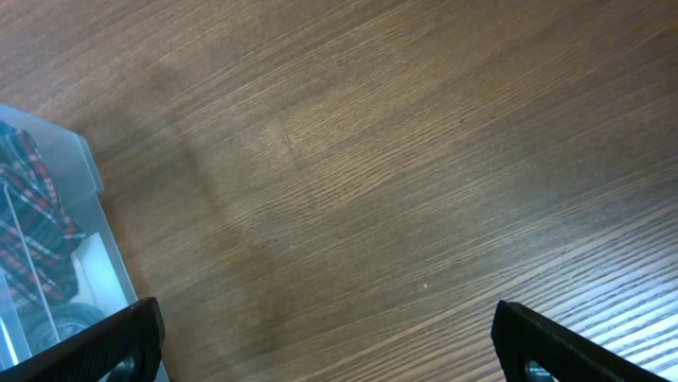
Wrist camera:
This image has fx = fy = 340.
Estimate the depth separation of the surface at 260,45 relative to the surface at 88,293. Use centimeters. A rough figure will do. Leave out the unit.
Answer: 5
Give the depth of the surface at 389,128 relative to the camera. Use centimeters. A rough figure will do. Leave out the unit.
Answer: 31
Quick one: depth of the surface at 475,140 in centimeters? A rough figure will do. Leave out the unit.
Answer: 29
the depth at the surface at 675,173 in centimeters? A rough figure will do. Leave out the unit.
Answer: 27
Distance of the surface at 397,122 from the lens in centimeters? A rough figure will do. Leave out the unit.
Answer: 30
